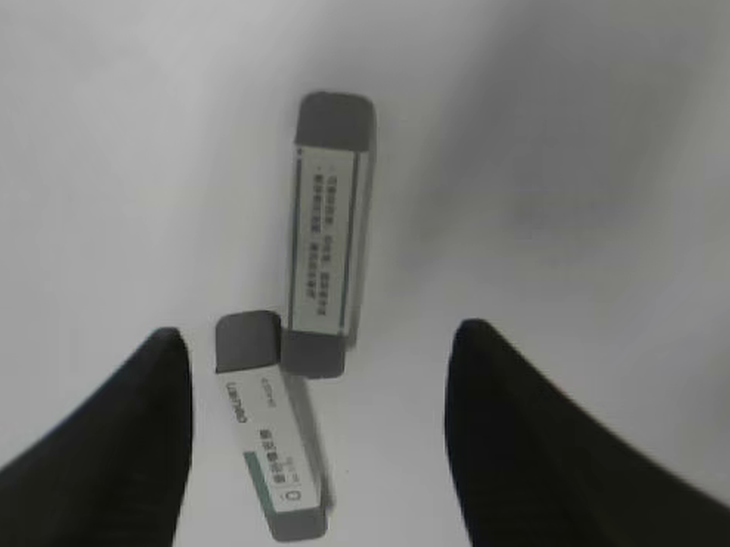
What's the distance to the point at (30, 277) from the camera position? 17.2 cm, roughly.
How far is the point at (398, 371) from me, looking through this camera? The depth is 18.2 cm.
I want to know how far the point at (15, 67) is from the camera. About 14.9 cm from the camera.
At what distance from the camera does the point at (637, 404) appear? Close to 18.4 cm.
